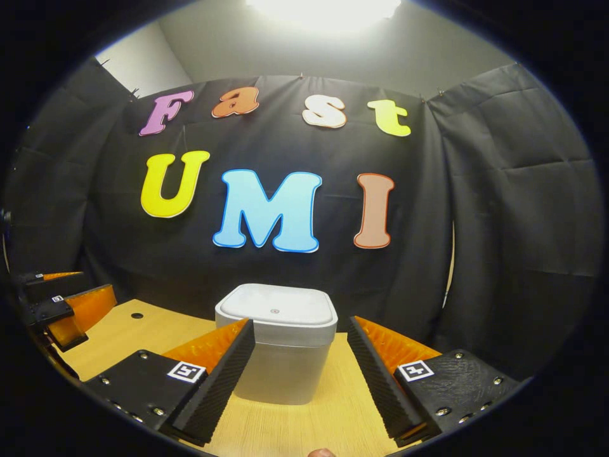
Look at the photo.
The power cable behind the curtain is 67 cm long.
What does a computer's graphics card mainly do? A graphics card mainly renders the images that are shown on the screen.
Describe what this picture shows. A fisheye view shows a gripper with black and orange fingers around a small white and grey lidded bin on a light wooden table, with colourful letters reading "Fast UMI" on a black curtain behind it.
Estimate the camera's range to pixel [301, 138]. Roughly 28.3 in from the viewpoint.
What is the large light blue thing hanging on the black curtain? It is a cut-out letter M.
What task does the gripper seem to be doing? The gripper seems to be reaching toward or handling a small lidded bin on the table.
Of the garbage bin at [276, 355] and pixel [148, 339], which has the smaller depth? Looks like the garbage bin at [276, 355].
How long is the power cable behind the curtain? The power cable is 67 cm long.
